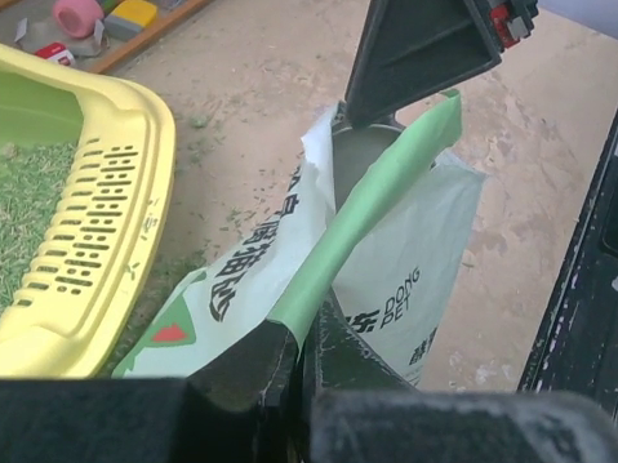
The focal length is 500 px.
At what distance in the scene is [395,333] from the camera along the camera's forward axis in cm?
19.5

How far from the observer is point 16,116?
46.5cm

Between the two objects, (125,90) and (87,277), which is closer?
(87,277)

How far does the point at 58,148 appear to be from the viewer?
0.473 metres

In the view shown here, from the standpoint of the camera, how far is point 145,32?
55.4 centimetres

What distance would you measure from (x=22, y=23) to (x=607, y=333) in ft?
2.128

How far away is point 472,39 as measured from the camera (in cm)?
22.3

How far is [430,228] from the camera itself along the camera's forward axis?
201 millimetres

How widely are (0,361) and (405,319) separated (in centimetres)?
22.7

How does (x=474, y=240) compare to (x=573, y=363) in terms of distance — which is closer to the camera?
(x=573, y=363)

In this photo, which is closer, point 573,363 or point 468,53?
point 468,53

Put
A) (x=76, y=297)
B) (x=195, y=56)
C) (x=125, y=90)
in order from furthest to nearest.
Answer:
(x=195, y=56)
(x=125, y=90)
(x=76, y=297)

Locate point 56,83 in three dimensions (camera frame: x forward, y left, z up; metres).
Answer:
(0.391, 0.195, 0.115)

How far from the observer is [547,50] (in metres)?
0.611

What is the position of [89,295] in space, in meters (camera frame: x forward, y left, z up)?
(0.316, 0.134, -0.039)

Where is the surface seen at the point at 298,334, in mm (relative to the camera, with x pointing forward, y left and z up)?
(102, 2, -21)

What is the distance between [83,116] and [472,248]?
36.2 centimetres

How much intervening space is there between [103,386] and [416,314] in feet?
0.597

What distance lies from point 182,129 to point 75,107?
10.9 centimetres

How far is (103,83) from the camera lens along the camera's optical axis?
0.396 meters

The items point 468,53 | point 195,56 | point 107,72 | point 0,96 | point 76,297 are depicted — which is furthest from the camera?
point 195,56

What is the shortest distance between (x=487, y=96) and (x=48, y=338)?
49.4 centimetres

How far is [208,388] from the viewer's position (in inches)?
2.94
